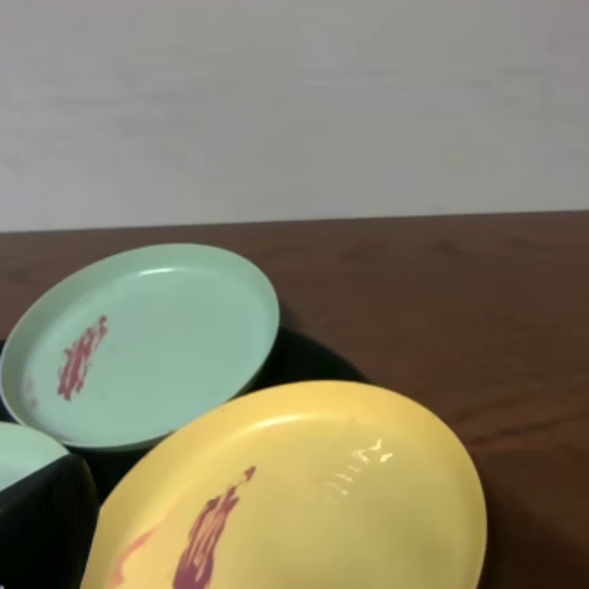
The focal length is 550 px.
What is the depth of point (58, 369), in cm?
36.4
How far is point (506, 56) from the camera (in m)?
0.520
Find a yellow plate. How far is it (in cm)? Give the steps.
Location: (308, 496)
Opposite edges: (116, 489), (481, 489)
Size in the image = 481 - 116 = 365 px
Actual size ≈ 17.6 cm
Distance = focal length · actual size / size in the image = 550 · 17.6 / 365 = 26.5 cm
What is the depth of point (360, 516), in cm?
26.0
